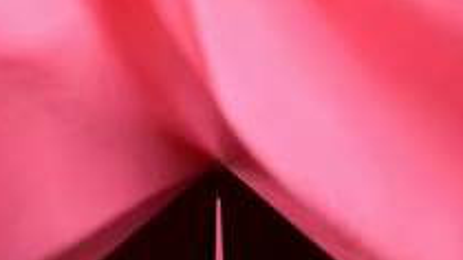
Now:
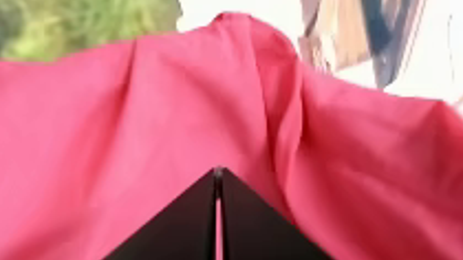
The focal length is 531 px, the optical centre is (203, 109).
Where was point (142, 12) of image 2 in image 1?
out of view
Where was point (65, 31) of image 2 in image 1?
out of view
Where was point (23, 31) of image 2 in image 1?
out of view
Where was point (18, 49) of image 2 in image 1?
out of view
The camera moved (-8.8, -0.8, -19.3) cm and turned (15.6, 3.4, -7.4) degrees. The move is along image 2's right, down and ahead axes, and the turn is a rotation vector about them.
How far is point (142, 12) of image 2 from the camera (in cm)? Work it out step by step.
Match in image 1: out of view, so can't triangulate
Estimated depth ≈ 24.4 cm
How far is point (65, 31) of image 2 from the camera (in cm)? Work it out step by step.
Match in image 1: out of view, so can't triangulate
Estimated depth ≈ 22.7 cm
